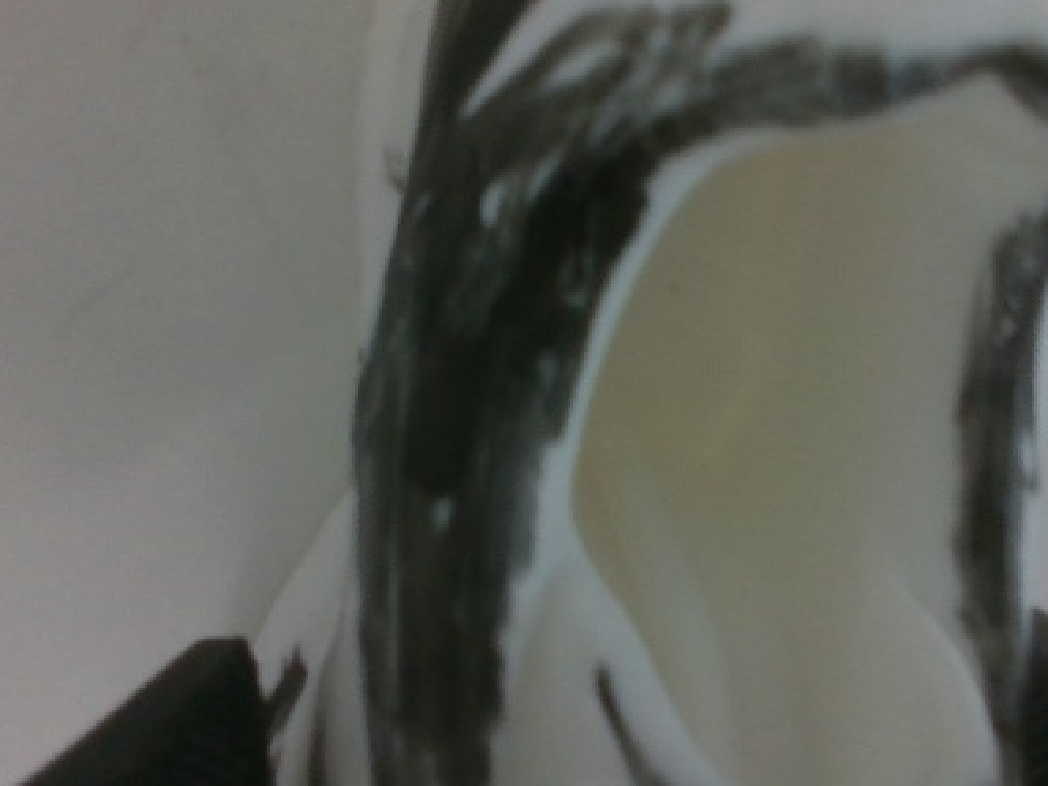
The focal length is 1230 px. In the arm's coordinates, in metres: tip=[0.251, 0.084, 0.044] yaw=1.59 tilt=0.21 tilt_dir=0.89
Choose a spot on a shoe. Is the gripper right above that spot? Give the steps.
Shoe: at (730, 438)
Going straight down, the gripper lands at: (644, 712)
Gap right in the picture ≈ 0.011 m
Gap up in the picture ≈ 0.022 m
Picture right, in the arm's axes = (cos(yaw), sin(yaw)) = (cos(1.59), sin(1.59)) = (-0.019, 1.000)
Picture up, in the arm's axes = (-sin(yaw), cos(yaw)) = (-1.000, -0.019)
Move = gap right × picture right + gap up × picture up = 0.011 × (-0.019, 1.000) + 0.022 × (-1.000, -0.019) = (-0.022, 0.011) m
Goal = tip + move = (0.251, 0.084) + (-0.022, 0.011) = (0.229, 0.095) m
Distance to move = √((-0.022)² + 0.011²) = 0.025 m
Lined up (within 0.02 m)? 0.025 ≥ 0.02, so no
